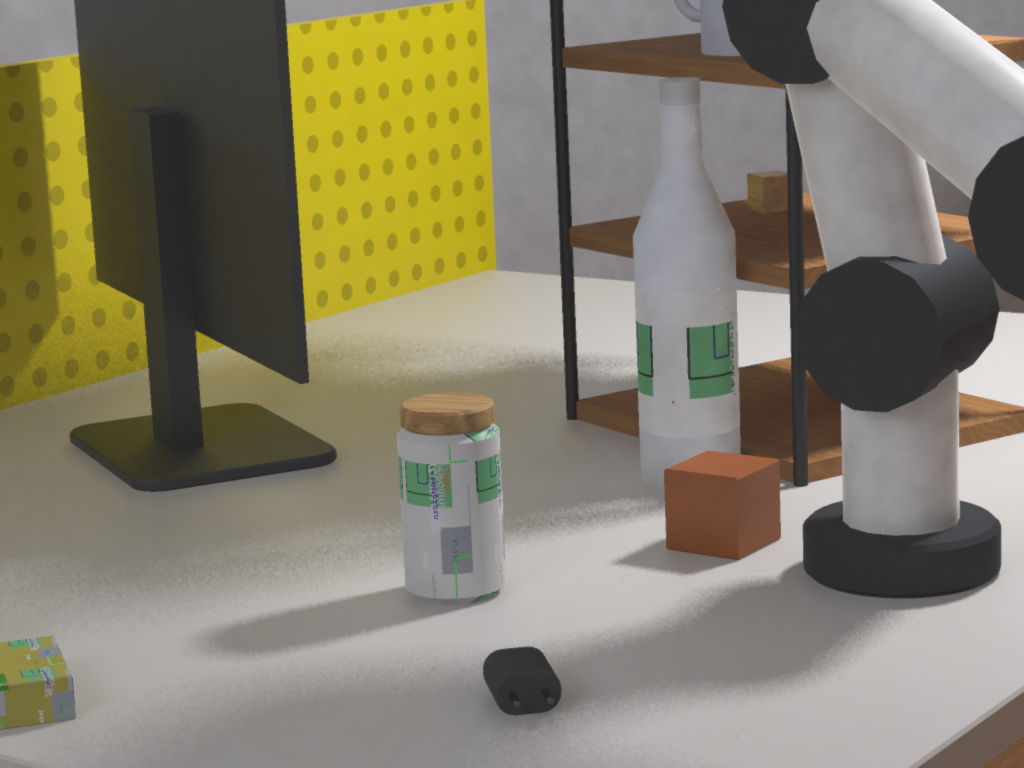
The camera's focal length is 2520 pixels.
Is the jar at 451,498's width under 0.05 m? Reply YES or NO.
NO
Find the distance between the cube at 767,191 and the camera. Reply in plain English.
Somewhere near 2.10 m.
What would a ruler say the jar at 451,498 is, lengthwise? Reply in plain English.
Roughly 0.14 m at its longest.
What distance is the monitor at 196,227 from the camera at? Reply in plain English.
Looks like 1.98 m.
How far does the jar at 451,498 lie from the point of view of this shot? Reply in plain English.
Depth: 1.61 m.
